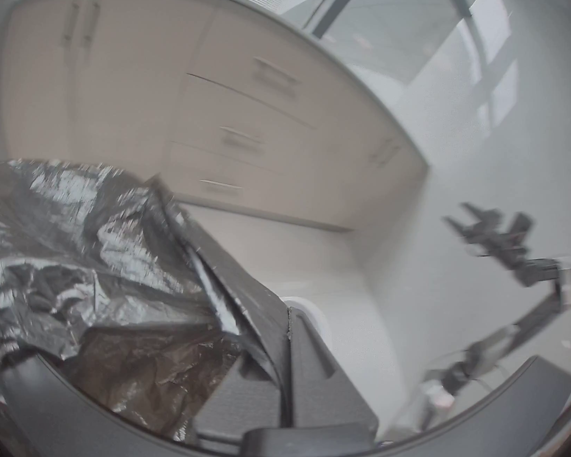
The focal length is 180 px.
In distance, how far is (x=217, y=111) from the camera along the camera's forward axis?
456 mm

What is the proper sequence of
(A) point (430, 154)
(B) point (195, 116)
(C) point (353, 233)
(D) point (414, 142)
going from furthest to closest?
1. (C) point (353, 233)
2. (A) point (430, 154)
3. (D) point (414, 142)
4. (B) point (195, 116)

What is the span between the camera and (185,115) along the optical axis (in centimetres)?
43.5

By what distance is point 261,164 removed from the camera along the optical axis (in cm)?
66.0

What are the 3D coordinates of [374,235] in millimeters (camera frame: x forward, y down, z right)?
(1167, 53, 609)

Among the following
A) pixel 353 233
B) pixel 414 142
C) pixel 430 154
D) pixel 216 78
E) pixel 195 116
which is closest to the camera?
pixel 216 78

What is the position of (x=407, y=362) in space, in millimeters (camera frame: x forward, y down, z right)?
(802, 802, 715)

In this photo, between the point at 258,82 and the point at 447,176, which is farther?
the point at 447,176

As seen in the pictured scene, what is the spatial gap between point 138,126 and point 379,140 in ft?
2.990

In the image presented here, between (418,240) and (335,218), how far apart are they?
1.703ft

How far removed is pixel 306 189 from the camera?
0.833 m

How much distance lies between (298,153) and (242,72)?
35.0 cm

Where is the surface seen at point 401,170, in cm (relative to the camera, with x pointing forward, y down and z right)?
(87.8, -31.5, 65.5)

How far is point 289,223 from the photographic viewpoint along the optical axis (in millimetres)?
1115

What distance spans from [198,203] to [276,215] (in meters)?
0.425

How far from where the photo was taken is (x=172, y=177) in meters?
0.595

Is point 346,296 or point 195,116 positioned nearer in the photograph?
point 195,116

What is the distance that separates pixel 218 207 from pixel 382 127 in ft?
2.729

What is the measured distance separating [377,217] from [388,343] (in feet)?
2.721

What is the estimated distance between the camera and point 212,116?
462 millimetres

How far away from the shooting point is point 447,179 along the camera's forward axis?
78.1 cm

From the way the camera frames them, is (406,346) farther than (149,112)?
Yes

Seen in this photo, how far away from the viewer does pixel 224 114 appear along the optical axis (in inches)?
18.47
